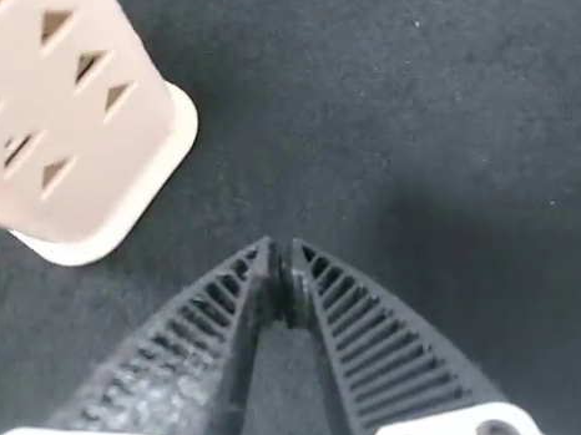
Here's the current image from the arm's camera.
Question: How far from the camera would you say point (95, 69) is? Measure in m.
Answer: 0.139m from the camera.

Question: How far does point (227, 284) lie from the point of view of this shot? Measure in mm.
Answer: Close to 121mm.

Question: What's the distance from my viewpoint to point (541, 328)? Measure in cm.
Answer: Close to 16.3cm.

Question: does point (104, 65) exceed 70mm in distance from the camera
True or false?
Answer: true

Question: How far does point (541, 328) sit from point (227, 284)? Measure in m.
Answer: Around 0.098m.

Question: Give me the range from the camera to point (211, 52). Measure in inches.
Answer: Looks like 8.0in.

